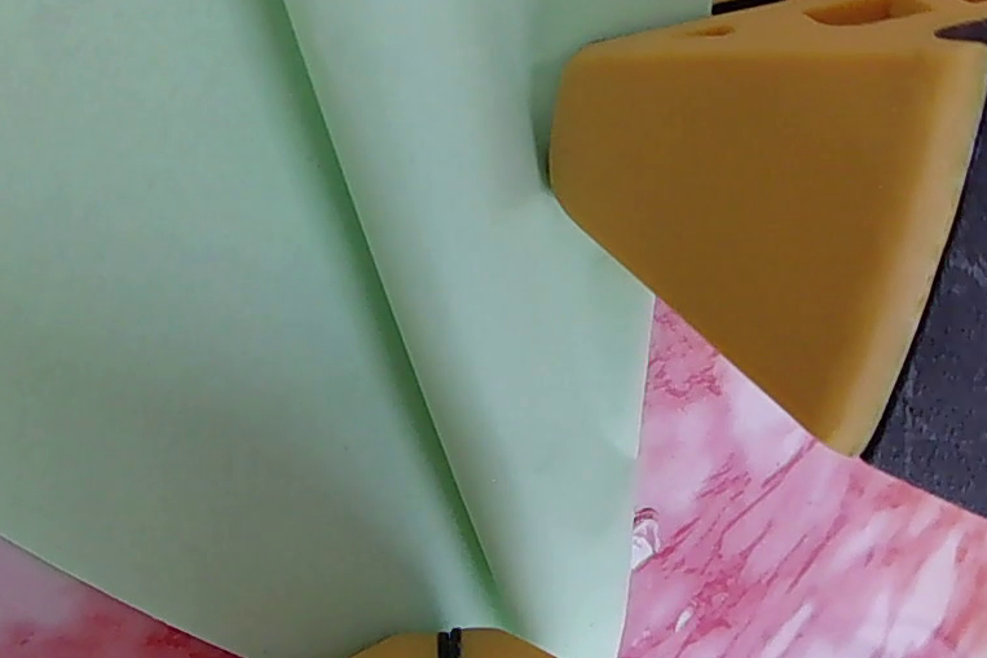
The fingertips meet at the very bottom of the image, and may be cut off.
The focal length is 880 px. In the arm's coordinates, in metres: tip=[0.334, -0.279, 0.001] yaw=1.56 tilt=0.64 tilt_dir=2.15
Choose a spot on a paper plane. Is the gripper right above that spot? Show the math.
Paper plane: at (27, 21)
Going straight down, the gripper lands at: (397, 639)
Offset right in the image ≈ -0.036 m
Offset up in the image ≈ 0.066 m
Image right, in the arm's axes = (cos(yaw), sin(yaw)) = (cos(1.56), sin(1.56)) = (0.011, 1.000)
Image up, in the arm's axes = (-sin(yaw), cos(yaw)) = (-1.000, 0.011)
Move = offset right × image right + offset up × image up = -0.036 × (0.011, 1.000) + 0.066 × (-1.000, 0.011) = (-0.066, -0.035) m
Goal = tip + move = (0.334, -0.279) + (-0.066, -0.035) = (0.268, -0.314) m
Length of the move = √((-0.066)² + (-0.035)²) = 0.075 m
Lined up (within 0.02 m)? 0.075 ≥ 0.02, so no
